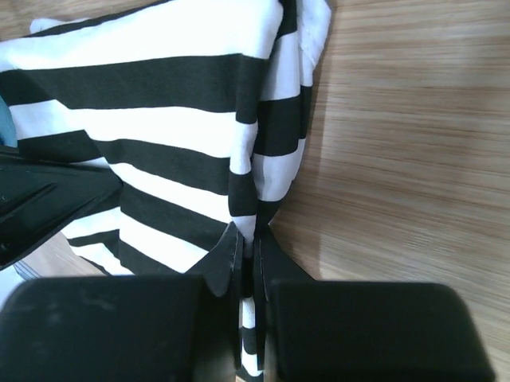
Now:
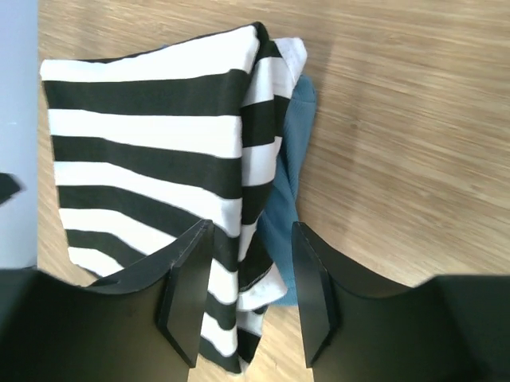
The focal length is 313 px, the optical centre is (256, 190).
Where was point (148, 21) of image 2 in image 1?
out of view
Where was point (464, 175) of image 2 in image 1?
out of view
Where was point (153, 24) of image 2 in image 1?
out of view
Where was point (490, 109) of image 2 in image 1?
out of view
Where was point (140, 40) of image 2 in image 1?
out of view
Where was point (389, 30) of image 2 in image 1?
out of view
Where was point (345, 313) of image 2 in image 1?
on the gripper
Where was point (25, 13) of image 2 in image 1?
out of view
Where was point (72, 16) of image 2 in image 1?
out of view
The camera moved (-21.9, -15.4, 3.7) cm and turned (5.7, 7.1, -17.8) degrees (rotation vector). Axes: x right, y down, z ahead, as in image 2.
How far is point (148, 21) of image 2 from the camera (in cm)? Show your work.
In image 1: out of view, so can't triangulate
Depth ≈ 25.6 cm
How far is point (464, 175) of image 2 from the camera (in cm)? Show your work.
In image 1: out of view, so can't triangulate
Depth ≈ 14.6 cm
